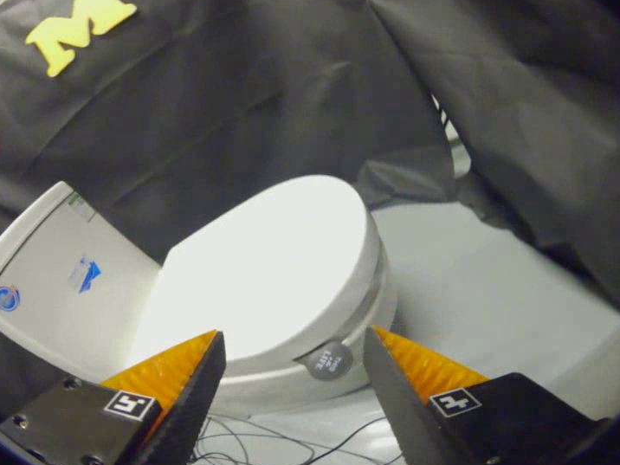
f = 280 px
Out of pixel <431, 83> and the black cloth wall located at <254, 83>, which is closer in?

pixel <431, 83>

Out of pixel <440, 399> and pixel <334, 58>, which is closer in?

pixel <440, 399>

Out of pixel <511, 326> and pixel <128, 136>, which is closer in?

pixel <511, 326>

